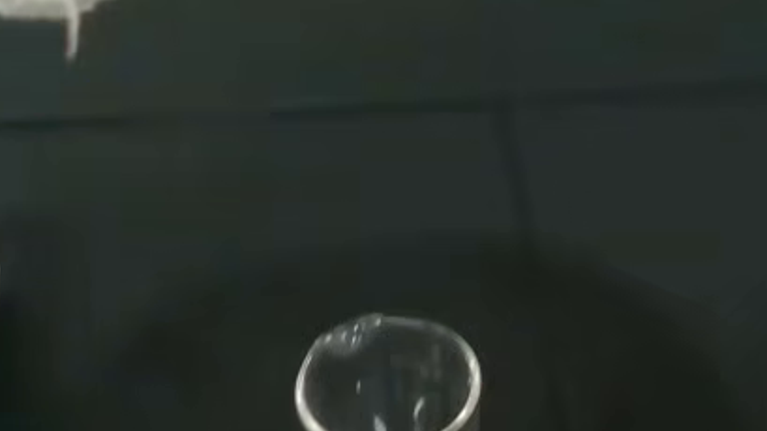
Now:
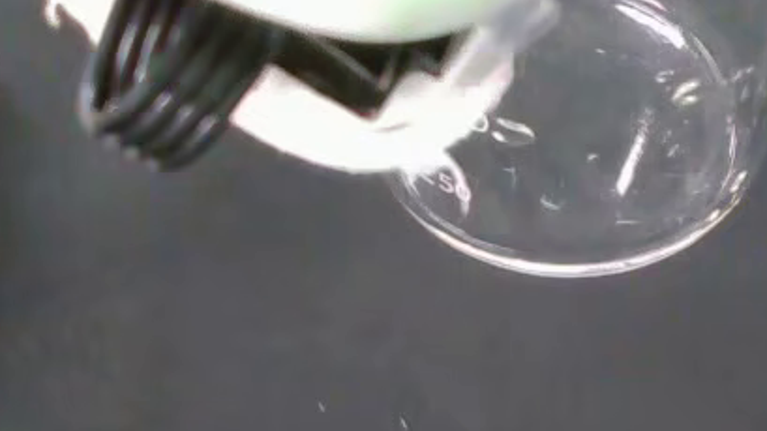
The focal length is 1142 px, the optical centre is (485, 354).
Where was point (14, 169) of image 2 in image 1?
[20, 344]
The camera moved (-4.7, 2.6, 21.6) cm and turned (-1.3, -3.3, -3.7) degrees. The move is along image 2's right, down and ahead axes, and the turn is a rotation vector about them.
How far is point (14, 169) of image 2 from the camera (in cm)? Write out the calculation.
Same point in image 1: (20, 344)
Lens distortion: small
Without the rotation = (20, 344) rotated by (1.3, 3.3, 3.7) degrees = (97, 291)
Shift in y = 291 - 169 = 122 px
Pixels from centre = 291 - 354 = -63 px
Depth = (focal length × move down - pixels from centre × move ahead) / shift = (1142 × 2.6 - (-63) × 21.6) / 122 = (2969.2 - (-1360.8)) / 122 = 4330 / 122 = 35.5 cm
